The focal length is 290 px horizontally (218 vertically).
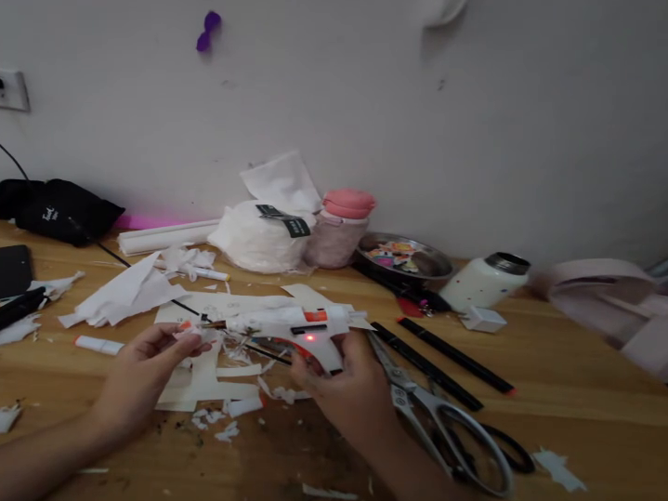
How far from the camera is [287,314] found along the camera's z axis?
0.805ft

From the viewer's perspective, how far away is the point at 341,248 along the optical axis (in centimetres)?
55.4

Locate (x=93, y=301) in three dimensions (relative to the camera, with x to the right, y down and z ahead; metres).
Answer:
(-0.291, 0.087, 0.294)

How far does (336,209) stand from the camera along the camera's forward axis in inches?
20.45

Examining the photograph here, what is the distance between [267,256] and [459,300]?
323 mm

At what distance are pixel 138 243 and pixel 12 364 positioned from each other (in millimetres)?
276

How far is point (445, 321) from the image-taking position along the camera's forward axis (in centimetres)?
55.7

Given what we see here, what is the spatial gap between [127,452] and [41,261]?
362 mm

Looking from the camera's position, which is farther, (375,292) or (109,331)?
(375,292)

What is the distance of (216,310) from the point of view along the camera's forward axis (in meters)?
0.385

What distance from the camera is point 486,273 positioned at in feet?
1.815

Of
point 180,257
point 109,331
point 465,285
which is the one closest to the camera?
point 109,331

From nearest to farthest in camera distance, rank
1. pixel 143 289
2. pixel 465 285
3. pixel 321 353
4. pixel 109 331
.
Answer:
pixel 321 353, pixel 109 331, pixel 143 289, pixel 465 285

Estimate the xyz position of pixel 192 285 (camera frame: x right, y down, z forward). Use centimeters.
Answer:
(-21.5, 7.4, 42.3)

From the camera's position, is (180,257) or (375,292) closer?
(180,257)

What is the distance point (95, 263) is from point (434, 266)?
0.639 metres

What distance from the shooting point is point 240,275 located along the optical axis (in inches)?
18.94

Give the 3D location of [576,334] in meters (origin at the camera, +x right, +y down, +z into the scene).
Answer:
(0.358, 0.176, 0.635)

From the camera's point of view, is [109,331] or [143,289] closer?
[109,331]

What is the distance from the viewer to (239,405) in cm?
27.9

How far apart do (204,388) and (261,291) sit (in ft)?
0.673

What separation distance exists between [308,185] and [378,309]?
316 mm

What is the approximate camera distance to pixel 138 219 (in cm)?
50.7
